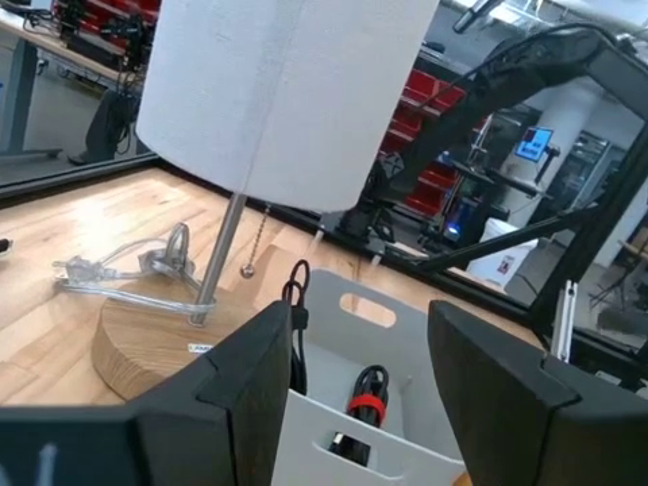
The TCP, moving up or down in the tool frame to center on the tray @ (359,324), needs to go 174 mm down.
